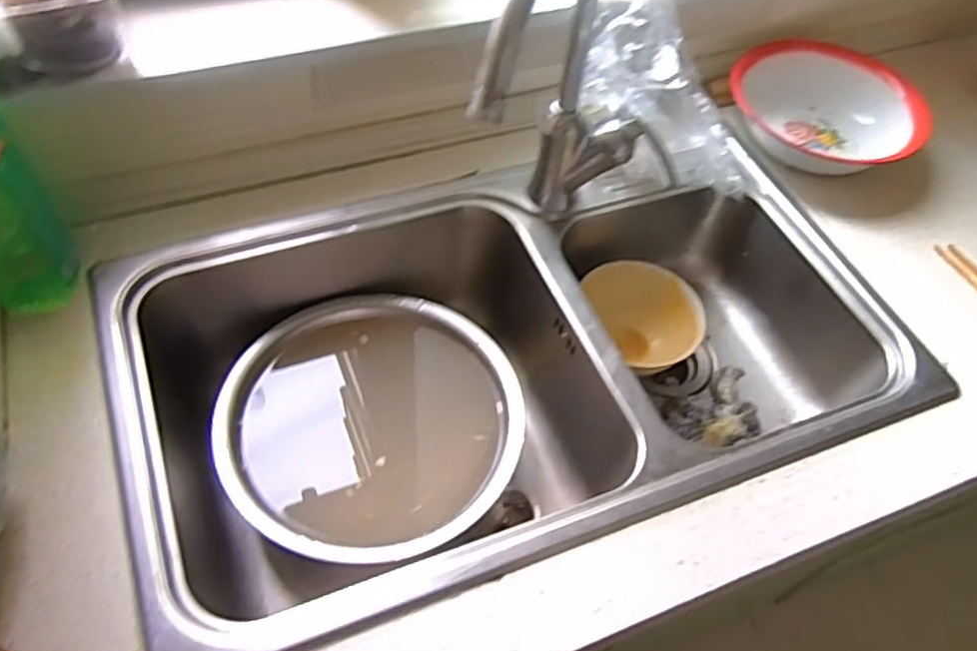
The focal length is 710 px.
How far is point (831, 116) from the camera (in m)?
0.86
